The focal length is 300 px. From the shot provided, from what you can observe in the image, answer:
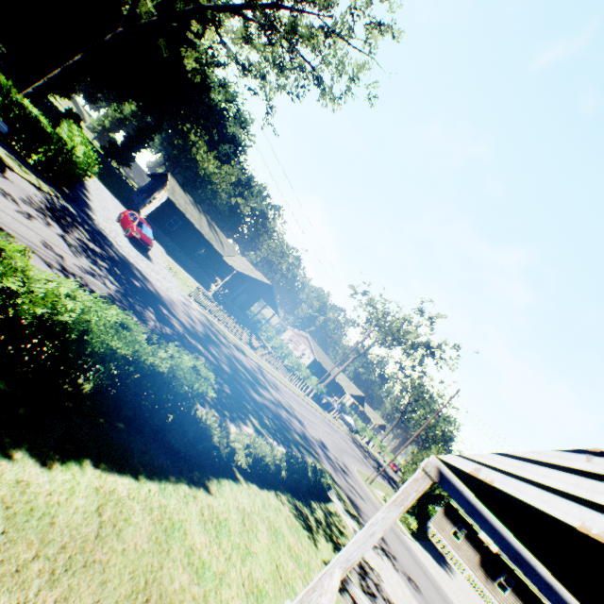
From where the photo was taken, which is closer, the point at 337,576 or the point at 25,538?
the point at 25,538

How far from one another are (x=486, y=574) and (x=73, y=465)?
42181 millimetres

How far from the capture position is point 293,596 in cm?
691

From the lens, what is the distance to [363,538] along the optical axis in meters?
5.03

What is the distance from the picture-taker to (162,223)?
3522 cm

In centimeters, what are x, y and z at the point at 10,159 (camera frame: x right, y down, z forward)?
(-1327, -652, 1377)

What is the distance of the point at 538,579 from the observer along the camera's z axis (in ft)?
14.7

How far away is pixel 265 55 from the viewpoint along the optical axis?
18.6 meters

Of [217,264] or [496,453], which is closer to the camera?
[496,453]

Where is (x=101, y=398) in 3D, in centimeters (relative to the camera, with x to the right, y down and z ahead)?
(-380, 183, 572)

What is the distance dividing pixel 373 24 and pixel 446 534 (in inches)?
1795

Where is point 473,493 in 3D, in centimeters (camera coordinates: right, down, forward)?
(271, 302, 477)

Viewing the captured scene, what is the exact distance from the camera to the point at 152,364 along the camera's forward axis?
6133 mm

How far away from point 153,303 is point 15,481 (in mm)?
12014

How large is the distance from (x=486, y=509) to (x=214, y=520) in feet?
17.9

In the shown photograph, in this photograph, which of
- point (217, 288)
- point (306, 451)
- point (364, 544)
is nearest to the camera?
point (364, 544)

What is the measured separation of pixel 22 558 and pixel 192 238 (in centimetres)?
3766

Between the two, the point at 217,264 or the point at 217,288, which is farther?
the point at 217,264

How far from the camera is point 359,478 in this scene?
83.7 ft

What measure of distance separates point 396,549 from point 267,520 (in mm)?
14083

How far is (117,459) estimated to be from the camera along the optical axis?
18.9 ft

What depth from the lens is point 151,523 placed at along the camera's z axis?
5297 millimetres

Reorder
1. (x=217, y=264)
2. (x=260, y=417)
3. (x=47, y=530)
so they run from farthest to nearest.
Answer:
(x=217, y=264) → (x=260, y=417) → (x=47, y=530)
